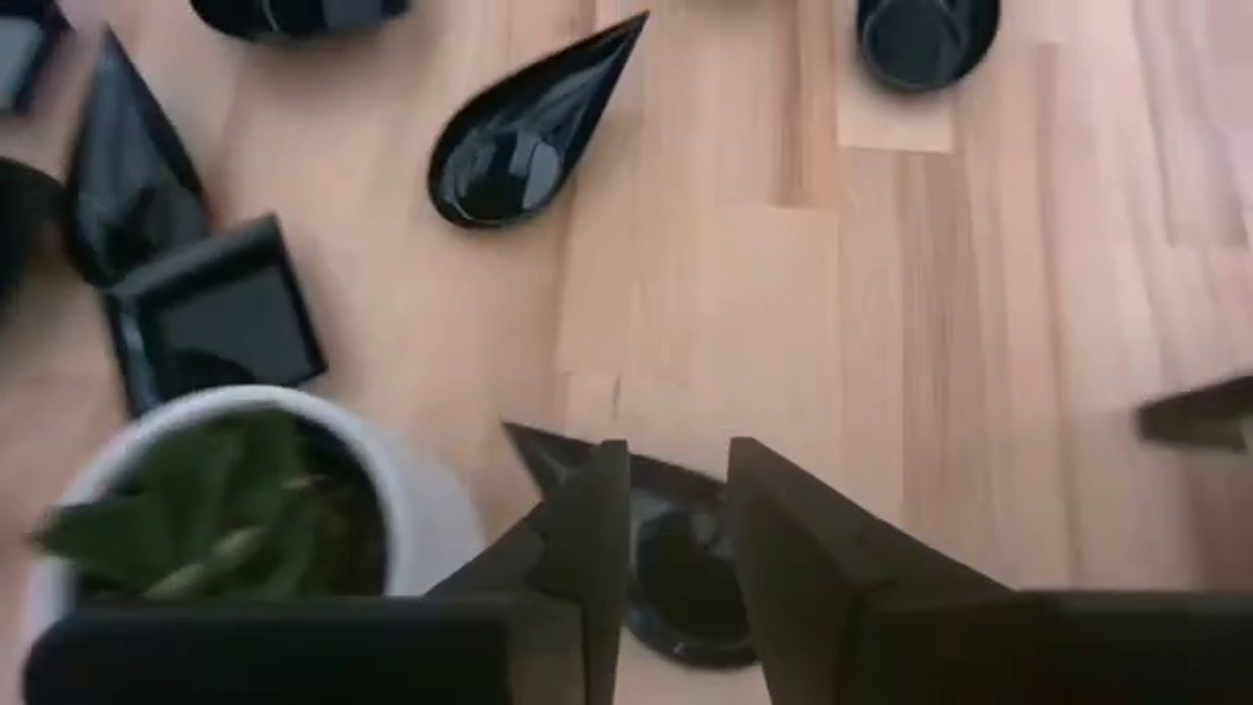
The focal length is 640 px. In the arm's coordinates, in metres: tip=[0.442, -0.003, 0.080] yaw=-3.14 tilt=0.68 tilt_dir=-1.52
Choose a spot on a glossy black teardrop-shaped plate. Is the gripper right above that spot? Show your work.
Glossy black teardrop-shaped plate: pixel (515, 138)
Where the gripper would land: (670, 508)
Error right in the picture: about -0.052 m
Error up in the picture: about 0.126 m
Picture right, in the arm's axes = (cos(yaw), sin(yaw)) = (cos(-3.14), sin(-3.14)) = (-1.000, -0.002)
Picture up, in the arm's axes = (-sin(yaw), cos(yaw)) = (0.002, -1.000)
Move = error right * picture right + error up * picture up = -0.052 * (-1.000, -0.002) + 0.126 * (0.002, -1.000) = (0.052, -0.126) m
New position = tip + move = (0.442, -0.003) + (0.052, -0.126) = (0.494, -0.129) m
Length of the move = sqrt(0.052^2 + (-0.126)^2) = 0.136 m
Lined up (within 0.02 m)? 0.136 >= 0.02, so no
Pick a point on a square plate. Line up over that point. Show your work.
Square plate: pixel (210, 326)
Where the gripper would land: (670, 508)
Error right in the picture: about -0.154 m
Error up in the picture: about 0.059 m
Picture right, in the arm's axes = (cos(yaw), sin(yaw)) = (cos(-3.14), sin(-3.14)) = (-1.000, -0.002)
Picture up, in the arm's axes = (-sin(yaw), cos(yaw)) = (0.002, -1.000)
Move = error right * picture right + error up * picture up = -0.154 * (-1.000, -0.002) + 0.059 * (0.002, -1.000) = (0.154, -0.059) m
New position = tip + move = (0.442, -0.003) + (0.154, -0.059) = (0.596, -0.062) m
Length of the move = sqrt(0.154^2 + (-0.059)^2) = 0.165 m
Lined up before the move (within 0.02 m)? 0.165 >= 0.02, so no
